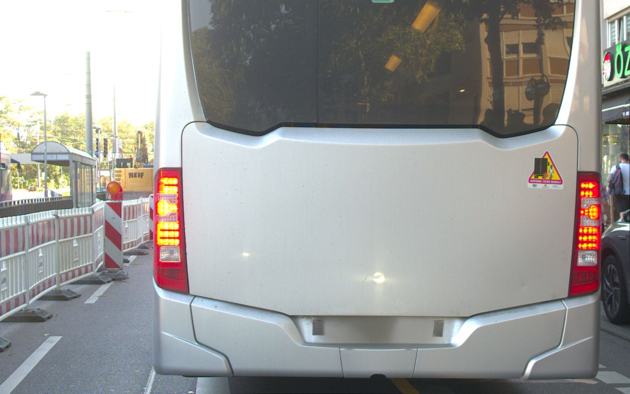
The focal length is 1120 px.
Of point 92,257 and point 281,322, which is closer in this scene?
point 281,322

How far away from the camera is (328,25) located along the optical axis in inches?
239

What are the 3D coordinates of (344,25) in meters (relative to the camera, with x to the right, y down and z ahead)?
(0.17, -0.90, 6.05)

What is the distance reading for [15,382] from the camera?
838cm

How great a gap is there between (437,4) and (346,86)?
66 cm

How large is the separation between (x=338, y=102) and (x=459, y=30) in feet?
2.49

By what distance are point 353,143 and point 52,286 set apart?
8.10m

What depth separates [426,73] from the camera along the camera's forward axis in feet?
19.9

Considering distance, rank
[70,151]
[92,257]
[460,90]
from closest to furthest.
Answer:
[460,90], [92,257], [70,151]

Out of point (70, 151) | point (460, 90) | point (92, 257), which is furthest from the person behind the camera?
point (70, 151)

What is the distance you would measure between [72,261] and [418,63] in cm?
936

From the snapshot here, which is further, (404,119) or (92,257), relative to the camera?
(92,257)

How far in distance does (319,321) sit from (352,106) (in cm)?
116

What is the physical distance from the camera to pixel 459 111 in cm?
604

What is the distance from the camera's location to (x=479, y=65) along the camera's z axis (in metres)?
6.13

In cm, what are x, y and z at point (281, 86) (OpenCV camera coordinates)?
(-17, -57, 606)

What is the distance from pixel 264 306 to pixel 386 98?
1.30m

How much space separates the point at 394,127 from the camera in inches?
238

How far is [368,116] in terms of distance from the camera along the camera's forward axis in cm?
609

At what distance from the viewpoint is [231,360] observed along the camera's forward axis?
6.08 meters

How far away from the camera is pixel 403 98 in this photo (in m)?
6.10

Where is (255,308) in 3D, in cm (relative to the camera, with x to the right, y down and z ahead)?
(-31, 62, 608)

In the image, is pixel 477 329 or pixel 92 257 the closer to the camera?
pixel 477 329
